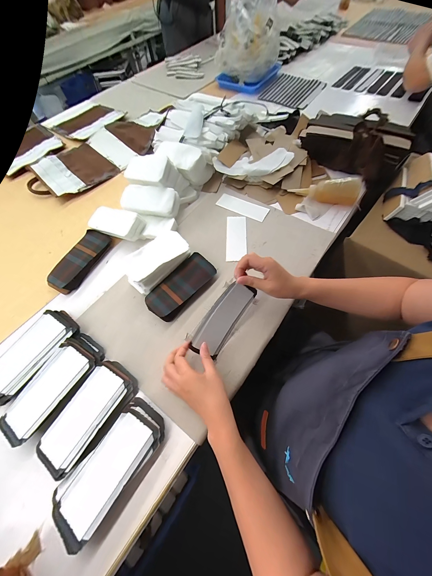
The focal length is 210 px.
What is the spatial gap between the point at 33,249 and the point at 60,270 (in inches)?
6.06

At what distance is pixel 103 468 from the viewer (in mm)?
322

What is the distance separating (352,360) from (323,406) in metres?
0.07

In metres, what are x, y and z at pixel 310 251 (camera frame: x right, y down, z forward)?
(0.232, -0.091, 0.514)

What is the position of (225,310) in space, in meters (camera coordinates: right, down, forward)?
(0.022, 0.052, 0.493)

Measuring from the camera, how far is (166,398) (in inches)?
15.28

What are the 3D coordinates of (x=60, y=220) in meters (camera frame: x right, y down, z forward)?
(-0.454, -0.198, 0.607)

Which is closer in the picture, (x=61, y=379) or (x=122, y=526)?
(x=122, y=526)

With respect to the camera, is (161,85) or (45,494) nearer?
(45,494)

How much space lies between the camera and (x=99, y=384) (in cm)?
38.1

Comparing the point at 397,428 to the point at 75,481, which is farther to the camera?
the point at 75,481

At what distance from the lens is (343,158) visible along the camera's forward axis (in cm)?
60.0

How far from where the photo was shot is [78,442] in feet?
1.13

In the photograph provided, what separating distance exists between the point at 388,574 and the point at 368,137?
775 millimetres

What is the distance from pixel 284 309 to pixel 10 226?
78.9 centimetres

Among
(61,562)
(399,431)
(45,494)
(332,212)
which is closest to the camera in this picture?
(399,431)

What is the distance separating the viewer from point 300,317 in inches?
24.05

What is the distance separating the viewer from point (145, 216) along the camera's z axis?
1.856 feet

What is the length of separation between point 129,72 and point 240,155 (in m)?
1.69

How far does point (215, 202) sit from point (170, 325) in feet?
1.24

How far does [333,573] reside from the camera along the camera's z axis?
0.16 m

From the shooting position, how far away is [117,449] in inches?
13.02

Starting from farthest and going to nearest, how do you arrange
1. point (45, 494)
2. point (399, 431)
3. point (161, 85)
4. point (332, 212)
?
1. point (161, 85)
2. point (332, 212)
3. point (45, 494)
4. point (399, 431)
